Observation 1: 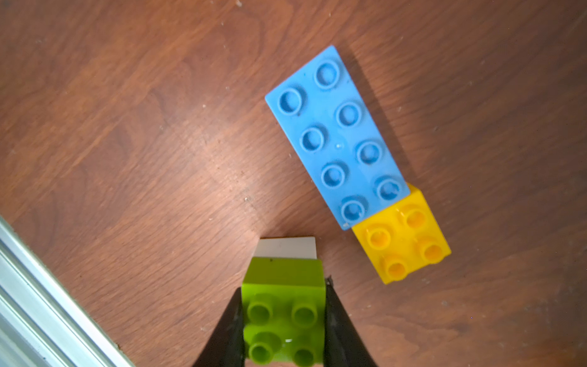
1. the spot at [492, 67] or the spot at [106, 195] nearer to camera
The spot at [492, 67]
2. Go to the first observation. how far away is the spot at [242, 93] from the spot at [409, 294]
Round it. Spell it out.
Thirteen centimetres
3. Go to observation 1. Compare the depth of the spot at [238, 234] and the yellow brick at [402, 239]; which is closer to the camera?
The yellow brick at [402, 239]
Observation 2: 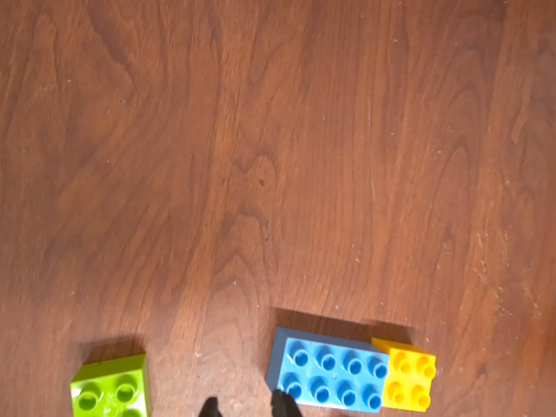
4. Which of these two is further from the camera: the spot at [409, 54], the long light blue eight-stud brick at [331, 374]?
The spot at [409, 54]
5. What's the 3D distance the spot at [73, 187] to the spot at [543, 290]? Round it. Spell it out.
Thirty-one centimetres
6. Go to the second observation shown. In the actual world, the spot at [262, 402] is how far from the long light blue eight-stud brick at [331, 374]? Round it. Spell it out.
Four centimetres
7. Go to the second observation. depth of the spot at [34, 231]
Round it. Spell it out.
Fourteen centimetres
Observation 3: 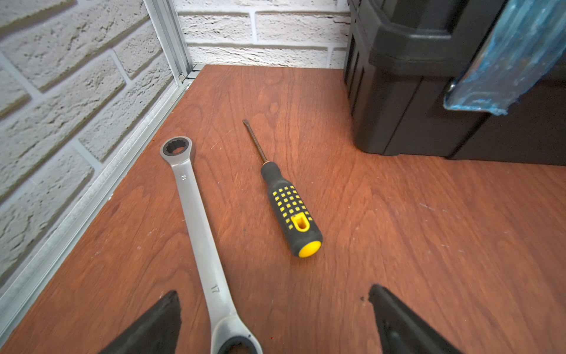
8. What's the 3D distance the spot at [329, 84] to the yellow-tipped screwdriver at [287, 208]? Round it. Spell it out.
Twenty-three centimetres
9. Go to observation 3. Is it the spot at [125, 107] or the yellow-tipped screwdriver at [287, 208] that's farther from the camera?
The spot at [125, 107]
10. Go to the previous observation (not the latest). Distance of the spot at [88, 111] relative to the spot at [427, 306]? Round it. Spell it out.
Twenty-three centimetres
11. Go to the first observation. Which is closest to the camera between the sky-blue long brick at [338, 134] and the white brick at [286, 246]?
The sky-blue long brick
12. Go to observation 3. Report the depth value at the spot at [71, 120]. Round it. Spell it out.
Twenty-three centimetres
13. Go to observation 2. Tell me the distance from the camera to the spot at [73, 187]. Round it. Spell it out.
Fifteen centimetres
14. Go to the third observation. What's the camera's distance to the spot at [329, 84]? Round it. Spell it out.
Thirty-one centimetres
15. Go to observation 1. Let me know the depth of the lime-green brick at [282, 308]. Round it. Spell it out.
Eight centimetres
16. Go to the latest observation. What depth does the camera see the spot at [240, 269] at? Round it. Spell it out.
Sixteen centimetres
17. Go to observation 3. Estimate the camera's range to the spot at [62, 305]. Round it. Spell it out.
Fifteen centimetres
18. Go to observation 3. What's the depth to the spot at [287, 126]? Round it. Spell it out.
Twenty-six centimetres
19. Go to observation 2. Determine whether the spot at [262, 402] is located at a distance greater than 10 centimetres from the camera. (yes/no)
Yes
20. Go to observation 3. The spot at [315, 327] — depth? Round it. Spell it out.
Thirteen centimetres
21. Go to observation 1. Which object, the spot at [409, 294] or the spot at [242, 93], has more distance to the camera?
The spot at [409, 294]
